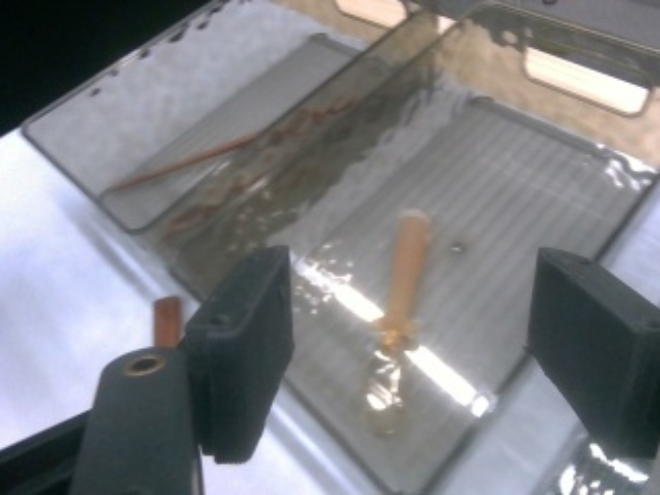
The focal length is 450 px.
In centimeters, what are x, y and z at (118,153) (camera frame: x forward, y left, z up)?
(36.6, 16.4, 7.3)

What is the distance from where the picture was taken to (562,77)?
28.4 cm

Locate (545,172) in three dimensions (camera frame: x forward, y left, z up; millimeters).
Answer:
(293, -147, 51)

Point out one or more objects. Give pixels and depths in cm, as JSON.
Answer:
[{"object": "wooden-handled utensil", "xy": [403, 300], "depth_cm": 24.9}]

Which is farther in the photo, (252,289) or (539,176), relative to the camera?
(539,176)

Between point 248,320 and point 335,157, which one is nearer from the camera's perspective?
point 248,320

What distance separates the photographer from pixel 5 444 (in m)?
0.27

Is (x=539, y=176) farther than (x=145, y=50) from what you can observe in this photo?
No

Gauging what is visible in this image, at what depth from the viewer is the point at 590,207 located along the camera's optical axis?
10.67 inches

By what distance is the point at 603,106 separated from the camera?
0.27 m

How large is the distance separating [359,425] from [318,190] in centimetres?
13.4

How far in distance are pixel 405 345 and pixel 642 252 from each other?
15.0 centimetres

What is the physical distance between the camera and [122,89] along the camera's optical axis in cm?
34.4

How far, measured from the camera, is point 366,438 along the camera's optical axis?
22.7 cm

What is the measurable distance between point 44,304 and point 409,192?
262 mm

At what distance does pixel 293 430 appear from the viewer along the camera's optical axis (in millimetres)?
239

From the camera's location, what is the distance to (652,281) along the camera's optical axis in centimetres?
23.7

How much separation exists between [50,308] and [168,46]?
0.681ft
